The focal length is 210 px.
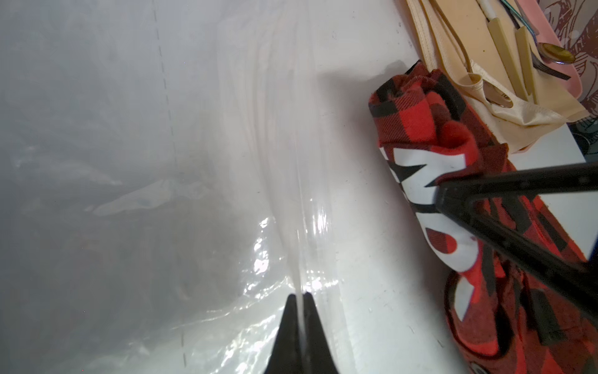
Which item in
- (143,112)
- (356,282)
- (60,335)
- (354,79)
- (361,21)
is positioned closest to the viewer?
(60,335)

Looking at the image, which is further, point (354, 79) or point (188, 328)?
point (354, 79)

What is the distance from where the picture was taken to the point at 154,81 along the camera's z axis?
0.478 ft

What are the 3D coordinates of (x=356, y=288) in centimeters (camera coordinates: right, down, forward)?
(4.5, 7.6, 16.2)

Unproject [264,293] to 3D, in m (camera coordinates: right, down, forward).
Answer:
(-0.022, 0.070, 0.141)

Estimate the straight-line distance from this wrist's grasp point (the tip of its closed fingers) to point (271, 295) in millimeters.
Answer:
54

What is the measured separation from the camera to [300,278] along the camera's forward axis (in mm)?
150

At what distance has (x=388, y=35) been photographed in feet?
0.763

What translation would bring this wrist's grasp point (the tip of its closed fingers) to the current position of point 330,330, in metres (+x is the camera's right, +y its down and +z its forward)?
(0.023, 0.048, 0.054)

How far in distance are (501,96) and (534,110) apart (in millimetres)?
71

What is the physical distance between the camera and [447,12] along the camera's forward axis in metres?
0.267

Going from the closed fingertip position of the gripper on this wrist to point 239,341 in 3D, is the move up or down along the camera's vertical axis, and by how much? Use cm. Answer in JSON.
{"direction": "down", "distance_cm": 4.2}

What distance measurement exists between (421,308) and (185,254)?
0.618ft

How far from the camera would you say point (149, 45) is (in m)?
0.150

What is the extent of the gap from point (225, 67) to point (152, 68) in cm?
4.9

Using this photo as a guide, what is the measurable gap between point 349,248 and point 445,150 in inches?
3.61

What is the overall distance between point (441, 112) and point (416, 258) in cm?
11.6

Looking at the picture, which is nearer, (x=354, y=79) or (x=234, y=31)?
(x=234, y=31)

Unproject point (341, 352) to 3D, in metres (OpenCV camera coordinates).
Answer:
(0.031, 0.113, 0.149)

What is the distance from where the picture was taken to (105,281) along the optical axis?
0.117m

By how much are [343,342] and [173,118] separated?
0.190 meters

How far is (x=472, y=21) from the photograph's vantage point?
0.932 ft

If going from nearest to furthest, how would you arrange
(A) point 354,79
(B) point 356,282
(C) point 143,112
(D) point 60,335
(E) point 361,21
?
(D) point 60,335 → (C) point 143,112 → (B) point 356,282 → (A) point 354,79 → (E) point 361,21

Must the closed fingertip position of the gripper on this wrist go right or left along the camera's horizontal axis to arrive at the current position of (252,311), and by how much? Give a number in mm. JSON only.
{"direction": "left", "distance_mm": 30}

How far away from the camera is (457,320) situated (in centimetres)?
14.7

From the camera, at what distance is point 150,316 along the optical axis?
0.120m

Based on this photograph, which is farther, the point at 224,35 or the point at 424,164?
the point at 224,35
